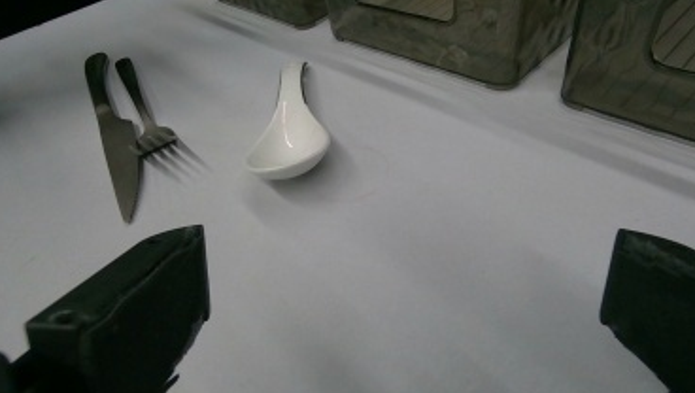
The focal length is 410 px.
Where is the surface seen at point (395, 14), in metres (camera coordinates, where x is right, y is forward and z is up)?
(0.029, 0.244, 0.108)

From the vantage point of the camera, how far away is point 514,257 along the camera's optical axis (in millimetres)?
150

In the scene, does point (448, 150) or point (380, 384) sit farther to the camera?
point (448, 150)

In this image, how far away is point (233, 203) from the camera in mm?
203

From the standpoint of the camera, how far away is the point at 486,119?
206mm

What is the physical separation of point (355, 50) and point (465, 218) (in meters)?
0.164

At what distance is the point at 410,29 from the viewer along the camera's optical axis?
241mm

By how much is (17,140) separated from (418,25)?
283mm

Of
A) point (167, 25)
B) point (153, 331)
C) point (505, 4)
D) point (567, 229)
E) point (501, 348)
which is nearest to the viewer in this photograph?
point (153, 331)

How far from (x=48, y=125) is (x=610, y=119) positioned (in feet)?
1.172

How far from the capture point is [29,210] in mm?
235

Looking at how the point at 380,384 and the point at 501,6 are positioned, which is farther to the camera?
the point at 501,6

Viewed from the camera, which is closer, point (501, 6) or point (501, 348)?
point (501, 348)

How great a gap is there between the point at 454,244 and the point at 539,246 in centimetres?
3.1

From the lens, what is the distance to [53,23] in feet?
1.506

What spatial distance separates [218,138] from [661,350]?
227mm

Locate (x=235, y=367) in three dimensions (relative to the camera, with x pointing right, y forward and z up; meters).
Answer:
(-0.040, 0.145, -0.061)

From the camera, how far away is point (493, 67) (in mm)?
215

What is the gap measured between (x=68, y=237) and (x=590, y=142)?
0.845 ft

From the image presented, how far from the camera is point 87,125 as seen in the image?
28.9 centimetres

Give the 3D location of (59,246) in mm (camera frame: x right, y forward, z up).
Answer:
(-145, 209, -25)

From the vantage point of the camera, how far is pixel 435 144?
0.201m

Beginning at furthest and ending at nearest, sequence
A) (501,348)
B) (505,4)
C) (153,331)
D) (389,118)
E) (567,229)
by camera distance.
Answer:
(389,118) > (505,4) > (567,229) > (501,348) > (153,331)
